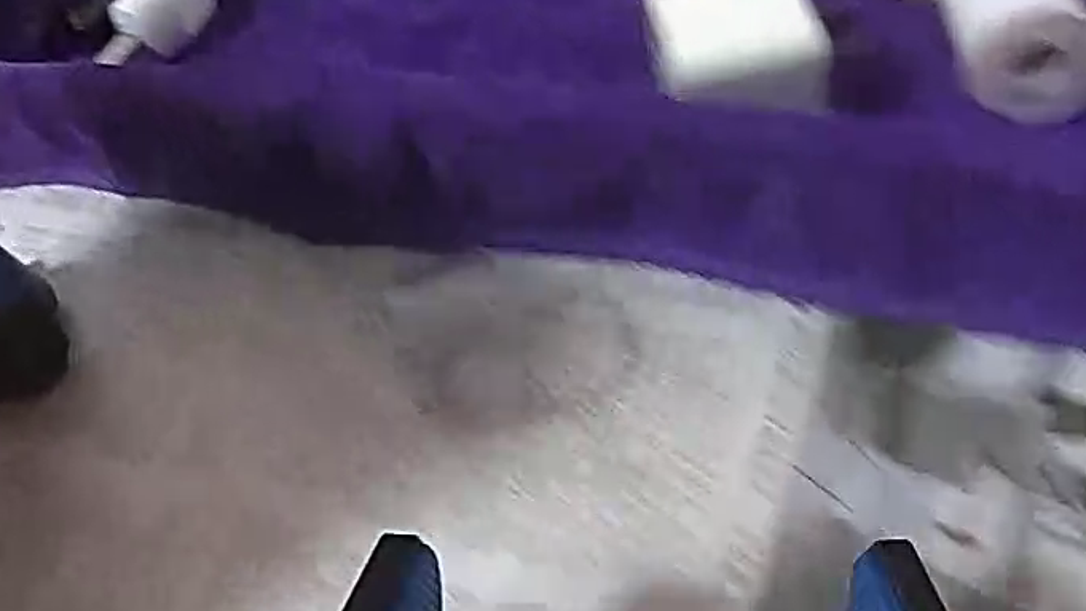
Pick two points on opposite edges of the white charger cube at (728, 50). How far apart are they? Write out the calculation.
Physical span ≈ 3.3 cm
Edge pixels: (655, 64), (826, 33)
Span in pixels = √((826 − 655)² + (64 − 33)²) = 174 px
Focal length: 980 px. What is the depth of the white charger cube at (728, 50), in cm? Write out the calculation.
Distance from the camera = focal length × physical span / span in pixels = 980 × 3.3 / 174 = 18.6 cm
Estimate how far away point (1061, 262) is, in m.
0.147
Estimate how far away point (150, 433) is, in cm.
18.3
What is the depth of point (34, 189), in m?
0.237
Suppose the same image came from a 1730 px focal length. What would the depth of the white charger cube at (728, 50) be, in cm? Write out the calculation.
Distance from the camera = focal length × physical span / span in pixels = 1730 × 3.3 / 174 = 32.8 cm
